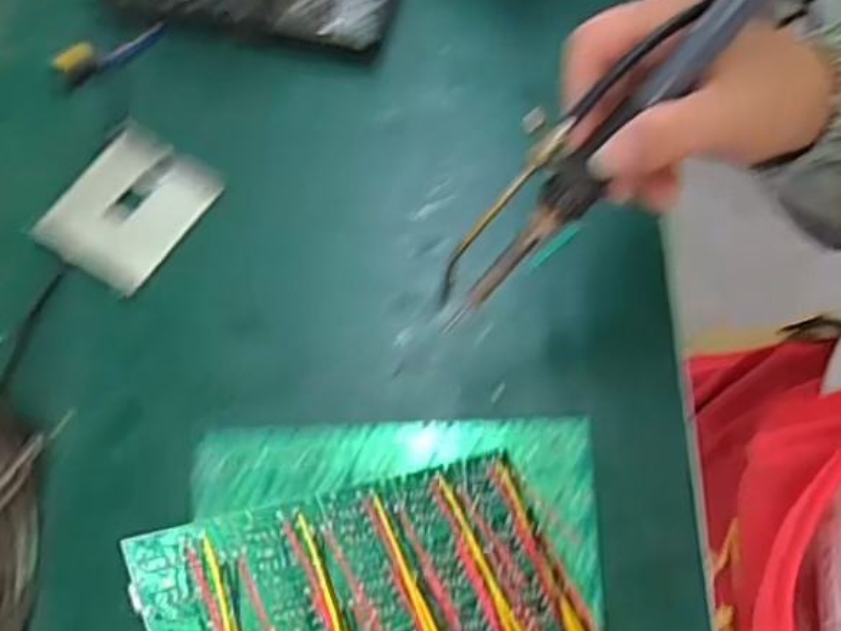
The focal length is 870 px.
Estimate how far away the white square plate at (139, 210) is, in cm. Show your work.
Edge pixels: (171, 145), (69, 264)
True span: about 7.9 cm
Span in the image = sqrt((171 - 69)^2 + (264 - 145)^2) = 157 px
Depth = focal length * true span / span in the image = 870 * 7.9 / 157 = 43.8 cm
